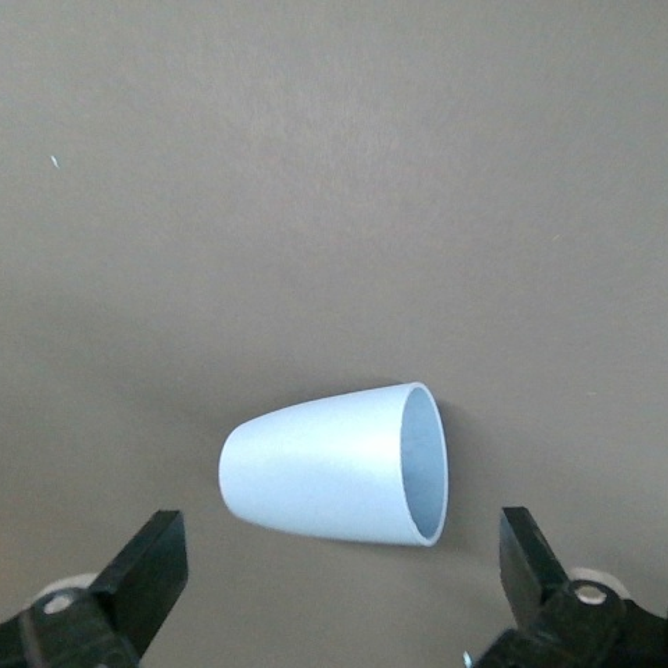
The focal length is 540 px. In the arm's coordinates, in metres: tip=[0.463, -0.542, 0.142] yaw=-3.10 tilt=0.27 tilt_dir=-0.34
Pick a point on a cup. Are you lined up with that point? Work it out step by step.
Cup: at (348, 466)
Spot straight below the gripper: (395, 485)
Offset right in the picture ≈ -0.023 m
Offset up in the picture ≈ 0.007 m
Picture right, in the arm's axes = (cos(yaw), sin(yaw)) = (cos(-3.10), sin(-3.10)) = (-0.999, -0.042)
Picture up, in the arm's axes = (-sin(yaw), cos(yaw)) = (0.042, -0.999)
Move = offset right × picture right + offset up × picture up = -0.023 × (-0.999, -0.042) + 0.007 × (0.042, -0.999) = (0.023, -0.006) m
Goal = tip + move = (0.463, -0.542) + (0.023, -0.006) = (0.486, -0.548) m
Distance to move = √(0.023² + (-0.006)²) = 0.024 m
Lined up (within 0.02 m)? 0.024 ≥ 0.02, so no
